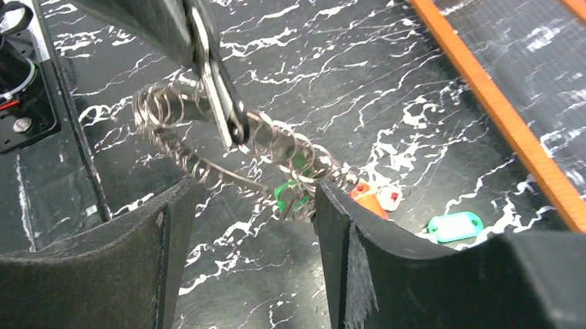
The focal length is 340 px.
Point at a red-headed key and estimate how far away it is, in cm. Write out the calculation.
Pixel: (368, 196)
Edge pixels: (355, 187), (386, 211)
Apparent span = √((386 − 355)² + (211 − 187)²) = 39 px
True span ≈ 3.5 cm
Distance = focal length × true span ÷ apparent span = 340 × 3.5 ÷ 39 = 30.5 cm
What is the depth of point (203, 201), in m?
0.324
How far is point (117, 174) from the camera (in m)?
0.345
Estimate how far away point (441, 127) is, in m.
0.347
